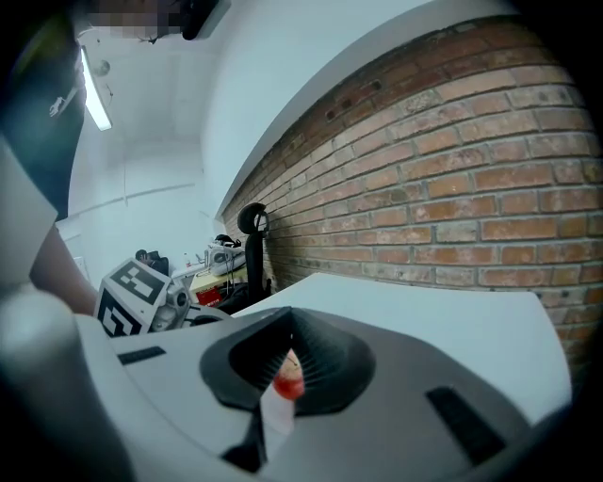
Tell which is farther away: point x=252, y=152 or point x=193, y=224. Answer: Point x=193, y=224.
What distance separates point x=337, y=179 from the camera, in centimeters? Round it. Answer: 47 cm.
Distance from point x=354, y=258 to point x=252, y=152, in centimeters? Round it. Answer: 69 cm.
